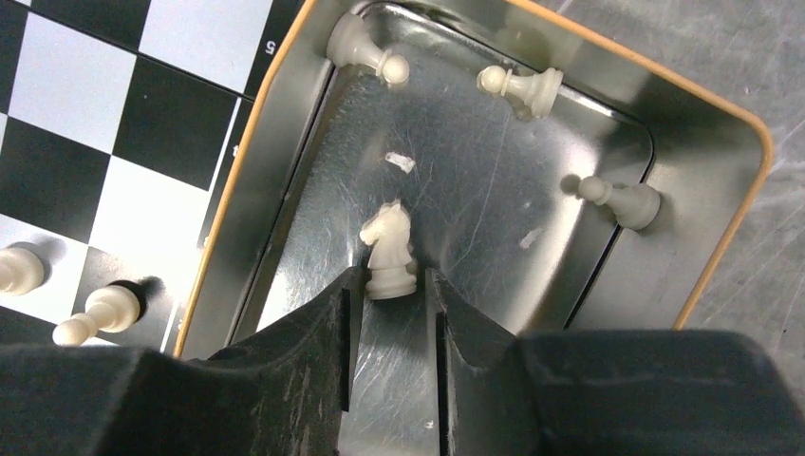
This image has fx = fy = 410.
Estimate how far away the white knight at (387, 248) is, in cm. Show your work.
Actual size ≈ 3.3 cm
Edge pixels: (383, 204), (393, 297)
Apparent size = √((393 - 383)² + (297 - 204)²) = 94 px
Distance = focal length × actual size / apparent size = 410 × 3.3 / 94 = 14.4 cm
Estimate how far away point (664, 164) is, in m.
0.135
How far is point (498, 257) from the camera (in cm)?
15.2
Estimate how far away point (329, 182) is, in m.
0.146
